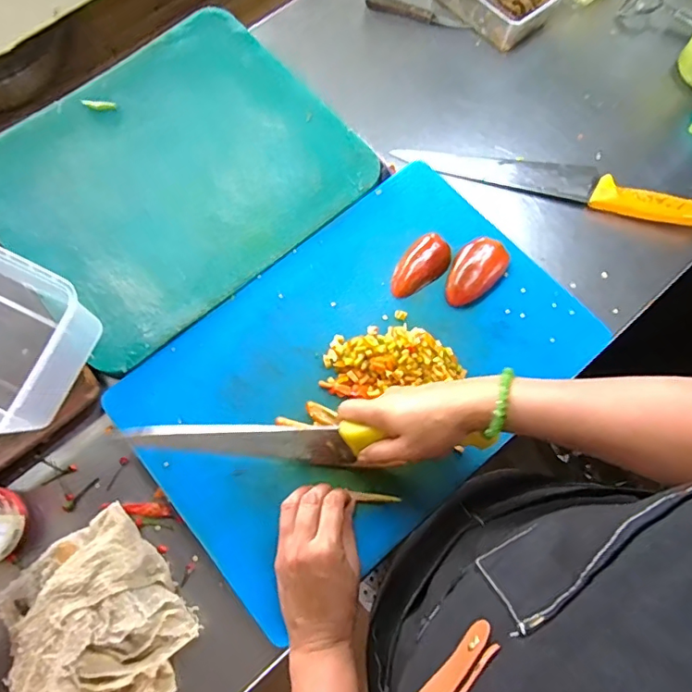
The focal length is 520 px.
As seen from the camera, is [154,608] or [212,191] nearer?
[154,608]

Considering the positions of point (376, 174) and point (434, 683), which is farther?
point (376, 174)

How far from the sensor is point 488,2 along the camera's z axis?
644mm

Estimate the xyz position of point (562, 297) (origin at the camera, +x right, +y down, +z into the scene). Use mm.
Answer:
(231, -52, 554)

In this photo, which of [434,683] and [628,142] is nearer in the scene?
[434,683]

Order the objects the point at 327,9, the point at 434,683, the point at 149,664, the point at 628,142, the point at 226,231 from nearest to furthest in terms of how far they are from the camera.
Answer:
the point at 434,683 < the point at 149,664 < the point at 226,231 < the point at 628,142 < the point at 327,9

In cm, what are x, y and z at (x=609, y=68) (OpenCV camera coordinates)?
(33.9, -35.7, 66.9)

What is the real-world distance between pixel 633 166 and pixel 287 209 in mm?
425

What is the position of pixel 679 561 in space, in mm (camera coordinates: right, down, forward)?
(120, 78, 188)

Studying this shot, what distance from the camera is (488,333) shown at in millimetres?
546

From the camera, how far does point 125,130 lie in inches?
24.49

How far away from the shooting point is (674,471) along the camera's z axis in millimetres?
337

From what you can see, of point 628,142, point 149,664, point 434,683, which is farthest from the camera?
point 628,142

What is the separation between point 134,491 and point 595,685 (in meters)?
0.468

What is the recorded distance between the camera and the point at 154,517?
1.659ft

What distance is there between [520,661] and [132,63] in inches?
28.96

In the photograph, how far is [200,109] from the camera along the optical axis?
0.625 metres

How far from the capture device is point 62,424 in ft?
1.709

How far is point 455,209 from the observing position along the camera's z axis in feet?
1.943

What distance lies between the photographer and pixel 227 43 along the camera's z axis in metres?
0.647

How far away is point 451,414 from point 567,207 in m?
0.336

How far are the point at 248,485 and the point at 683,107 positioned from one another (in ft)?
2.275

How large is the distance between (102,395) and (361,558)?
30.1cm
